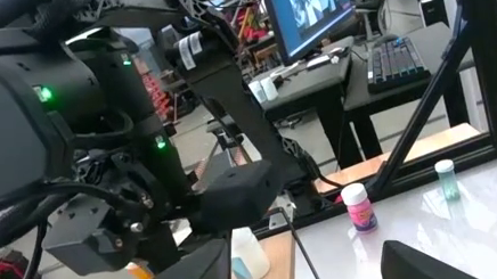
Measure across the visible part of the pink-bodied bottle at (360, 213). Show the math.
Real size: about 8.3 cm
Endpoints: (349, 184), (368, 231)
Size in the image = sqrt((368 - 349)^2 + (231 - 184)^2) = 51 px
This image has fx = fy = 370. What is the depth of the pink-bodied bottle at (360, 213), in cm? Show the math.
Depth = focal length * real size / size in the image = 370 * 8.3 / 51 = 60.2 cm
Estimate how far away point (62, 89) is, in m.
0.19
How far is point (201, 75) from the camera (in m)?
0.47
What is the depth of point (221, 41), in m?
0.44
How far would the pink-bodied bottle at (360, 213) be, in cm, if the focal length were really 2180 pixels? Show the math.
Depth = focal length * real size / size in the image = 2180 * 8.3 / 51 = 354.8 cm
